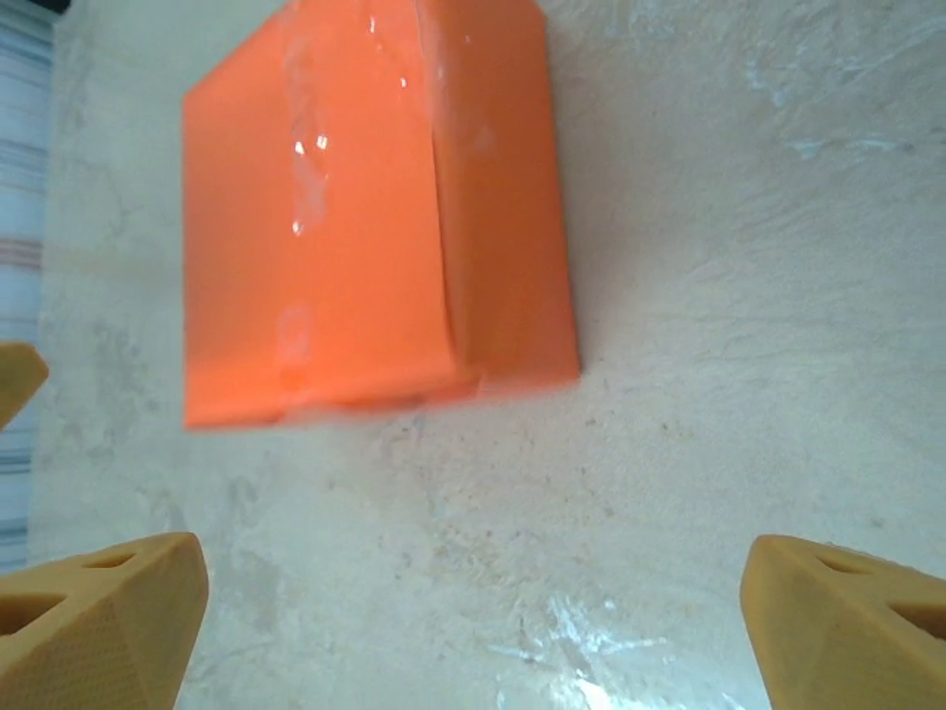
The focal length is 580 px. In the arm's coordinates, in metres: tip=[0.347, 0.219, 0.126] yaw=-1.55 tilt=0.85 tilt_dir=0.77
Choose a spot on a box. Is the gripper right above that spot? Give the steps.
Box: at (370, 222)
Spot straight below the gripper: (696, 492)
Error right in the image ≈ -0.066 m
Error up in the image ≈ 0.080 m
Image right, in the arm's axes = (cos(yaw), sin(yaw)) = (cos(-1.55), sin(-1.55)) = (0.021, -1.000)
Image up, in the arm's axes = (-sin(yaw), cos(yaw)) = (1.000, 0.021)
Move = error right * image right + error up * image up = -0.066 * (0.021, -1.000) + 0.080 * (1.000, 0.021) = (0.079, 0.068) m
Target = tip + move = (0.347, 0.219) + (0.079, 0.068) = (0.426, 0.287) m
Length of the move = sqrt(0.079^2 + 0.068^2) = 0.104 m
Lined up (within 0.02 m)? 0.104 >= 0.02, so no
